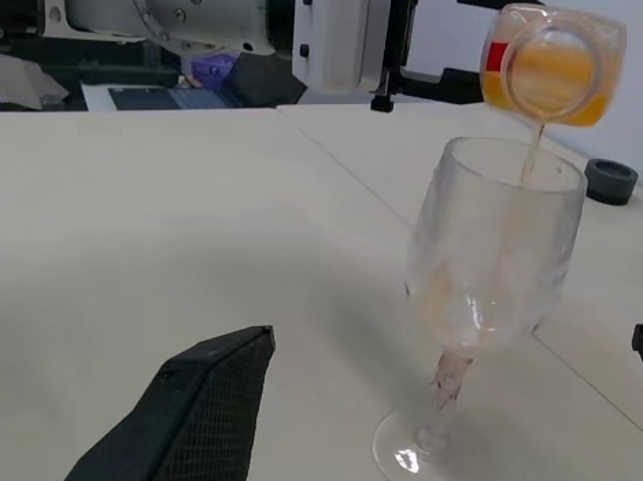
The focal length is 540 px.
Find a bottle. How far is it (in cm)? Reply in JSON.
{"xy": [551, 60], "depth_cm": 20.8}
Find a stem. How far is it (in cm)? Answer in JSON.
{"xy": [432, 437], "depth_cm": 31.4}
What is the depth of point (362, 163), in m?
0.628
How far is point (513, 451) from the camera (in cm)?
31.4
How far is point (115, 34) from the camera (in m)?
0.269
